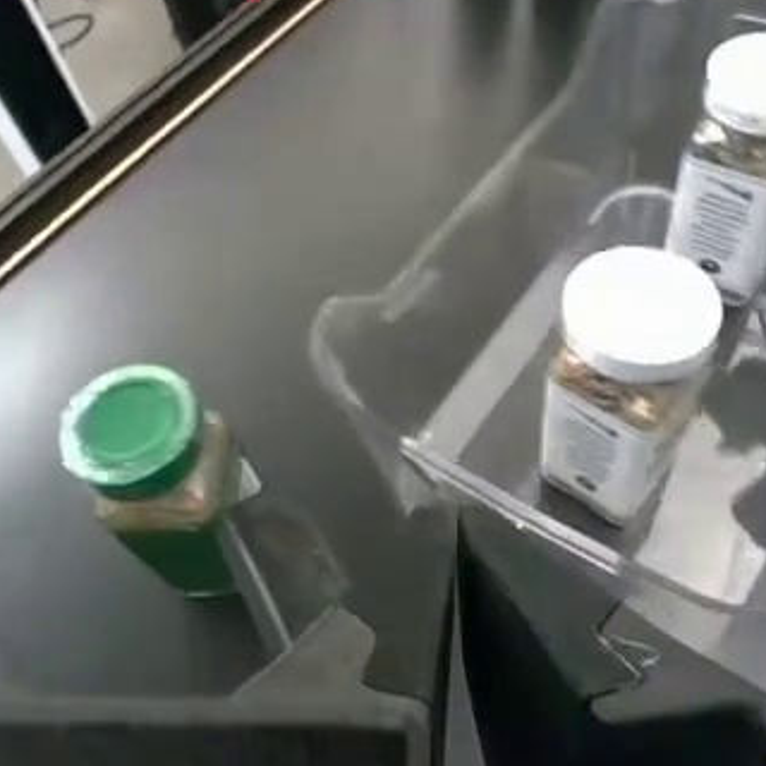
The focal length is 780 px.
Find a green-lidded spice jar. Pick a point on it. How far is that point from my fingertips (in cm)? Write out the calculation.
Where the fingertips would meet: pixel (454, 537), depth: about 11.0 cm
Green-lidded spice jar: pixel (149, 451), depth: about 23.8 cm
Ahead = object depth - fingertip depth = 23.8 - 11.0 = 12.8 cm
Right of the fingertips: about -8.2 cm
Down from the fingertips: about -0.4 cm
Distance = sqrt(ahead^2 + right^2 + down^2) = sqrt(12.8^2 + (-8.2)^2 + (-0.4)^2) = 15.2 cm
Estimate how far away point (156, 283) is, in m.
0.429
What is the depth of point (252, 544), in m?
0.245
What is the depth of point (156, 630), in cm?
32.0
